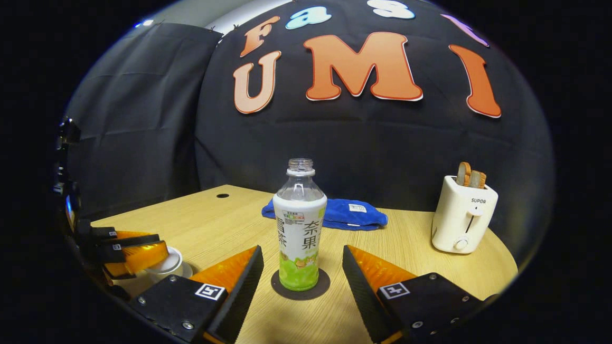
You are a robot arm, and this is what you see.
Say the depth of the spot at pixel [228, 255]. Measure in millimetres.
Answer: ~287 mm.
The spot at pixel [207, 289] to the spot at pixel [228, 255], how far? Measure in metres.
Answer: ~0.284 m.
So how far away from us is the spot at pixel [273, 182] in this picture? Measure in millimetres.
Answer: ~656 mm.
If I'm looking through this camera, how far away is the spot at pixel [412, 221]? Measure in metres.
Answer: ~0.425 m.
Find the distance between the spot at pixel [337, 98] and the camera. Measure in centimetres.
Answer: ~46.6 cm.
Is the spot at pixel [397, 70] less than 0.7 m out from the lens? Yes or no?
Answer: Yes.
